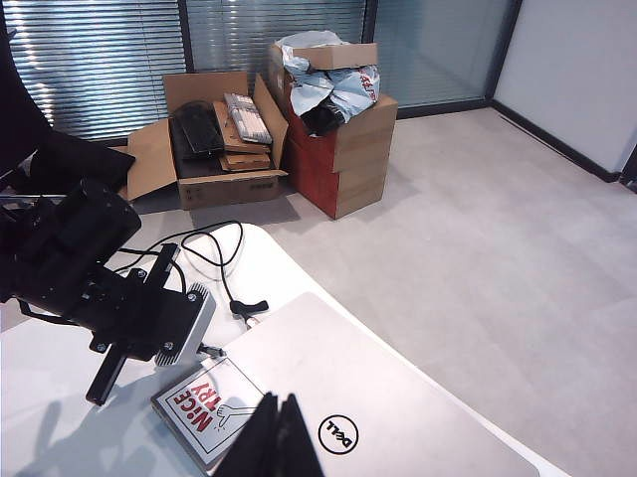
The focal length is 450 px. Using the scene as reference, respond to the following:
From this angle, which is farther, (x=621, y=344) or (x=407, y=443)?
(x=621, y=344)

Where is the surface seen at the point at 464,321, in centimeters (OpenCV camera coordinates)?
(45.7, 27.7, 148.2)

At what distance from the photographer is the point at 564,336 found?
1.456 m

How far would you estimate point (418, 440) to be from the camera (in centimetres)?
44.7

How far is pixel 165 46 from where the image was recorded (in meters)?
2.037

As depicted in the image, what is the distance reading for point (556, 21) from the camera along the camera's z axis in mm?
2327

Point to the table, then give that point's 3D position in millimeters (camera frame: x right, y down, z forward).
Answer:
[60, 407], at (-271, 176, 467)

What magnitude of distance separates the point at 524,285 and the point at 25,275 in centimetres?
159.0

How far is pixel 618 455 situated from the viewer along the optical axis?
3.805 ft

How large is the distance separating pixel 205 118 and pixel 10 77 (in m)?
0.819

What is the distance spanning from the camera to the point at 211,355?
0.505 m

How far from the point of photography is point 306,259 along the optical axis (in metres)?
1.669

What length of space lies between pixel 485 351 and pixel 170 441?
1.153m

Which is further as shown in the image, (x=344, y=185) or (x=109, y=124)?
(x=109, y=124)

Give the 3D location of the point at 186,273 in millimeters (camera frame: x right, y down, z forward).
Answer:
(-192, 51, 631)

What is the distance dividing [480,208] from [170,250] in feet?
5.712

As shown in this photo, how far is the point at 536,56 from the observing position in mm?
2492

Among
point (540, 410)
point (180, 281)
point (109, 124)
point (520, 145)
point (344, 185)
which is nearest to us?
point (180, 281)

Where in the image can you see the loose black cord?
(214, 251)
